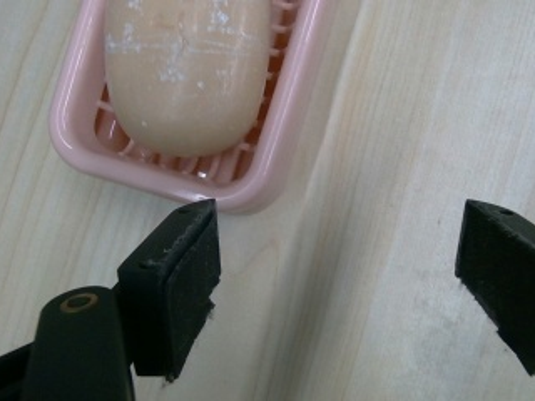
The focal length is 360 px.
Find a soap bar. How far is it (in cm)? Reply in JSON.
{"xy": [188, 45], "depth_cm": 11.4}
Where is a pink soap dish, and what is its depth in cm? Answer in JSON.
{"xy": [238, 177], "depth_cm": 13.6}
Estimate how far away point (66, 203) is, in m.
0.160
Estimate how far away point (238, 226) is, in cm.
15.7
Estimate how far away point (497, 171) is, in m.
0.154
